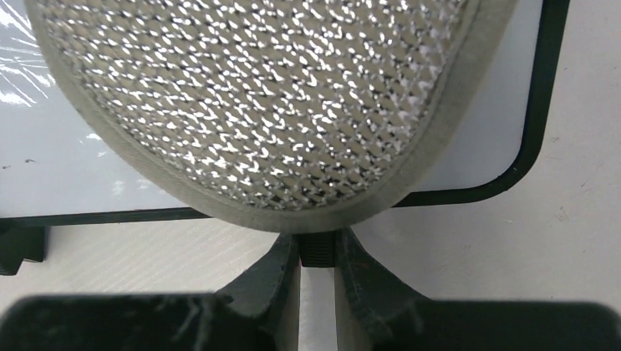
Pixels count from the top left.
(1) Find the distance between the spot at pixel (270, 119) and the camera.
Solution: 11.7 cm
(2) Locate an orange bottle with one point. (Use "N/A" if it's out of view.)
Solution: N/A
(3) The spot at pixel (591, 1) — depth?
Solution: 12.8 cm
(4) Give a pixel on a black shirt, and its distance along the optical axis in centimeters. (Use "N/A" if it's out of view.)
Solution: N/A
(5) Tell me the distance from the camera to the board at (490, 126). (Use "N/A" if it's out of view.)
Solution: 13.1 cm
